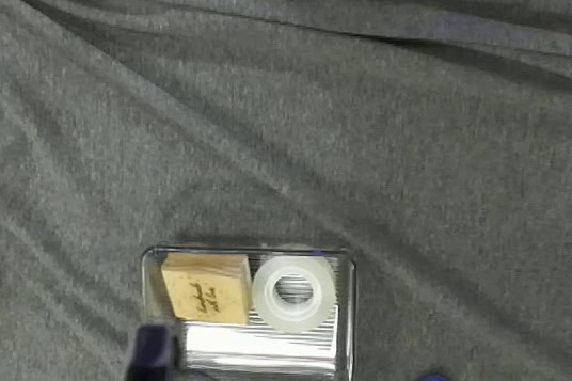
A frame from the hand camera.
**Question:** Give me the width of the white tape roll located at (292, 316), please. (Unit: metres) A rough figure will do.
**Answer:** 0.05 metres.

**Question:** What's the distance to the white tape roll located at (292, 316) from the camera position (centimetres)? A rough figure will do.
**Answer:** 51 centimetres.

